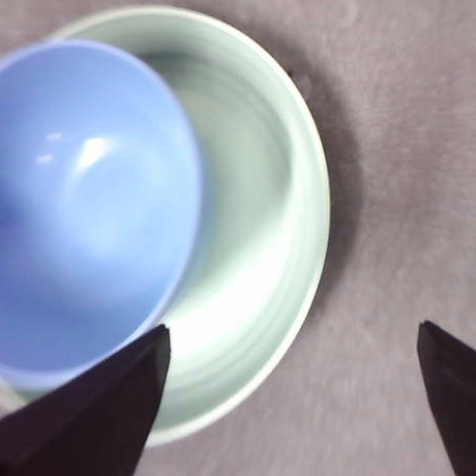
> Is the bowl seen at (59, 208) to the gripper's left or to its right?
left
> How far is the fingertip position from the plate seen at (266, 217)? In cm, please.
10.4 centimetres
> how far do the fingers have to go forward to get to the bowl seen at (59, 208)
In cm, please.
13.0 centimetres
